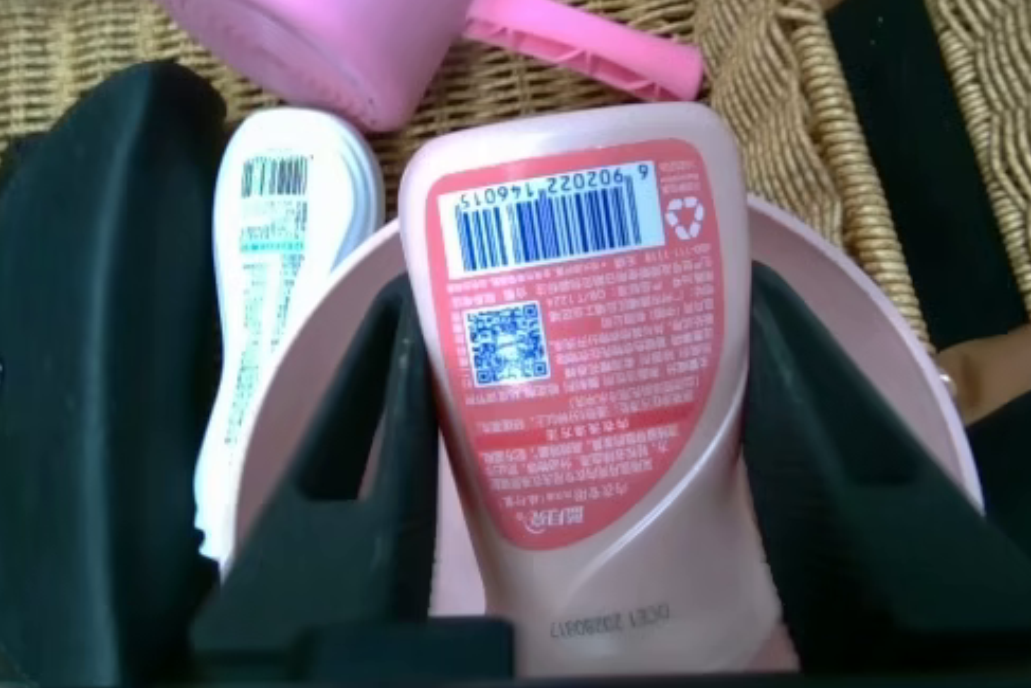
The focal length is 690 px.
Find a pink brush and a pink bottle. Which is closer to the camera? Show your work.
Pink brush: at (344, 24), depth ≈ 16.8 cm
Pink bottle: at (585, 456), depth ≈ 9.9 cm
Depths: 9.9 < 16.8
Closer to the camera: pink bottle
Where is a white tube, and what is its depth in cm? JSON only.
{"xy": [280, 291], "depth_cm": 18.4}
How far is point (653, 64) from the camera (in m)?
0.217
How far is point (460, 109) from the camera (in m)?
0.235
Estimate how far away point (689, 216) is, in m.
0.097
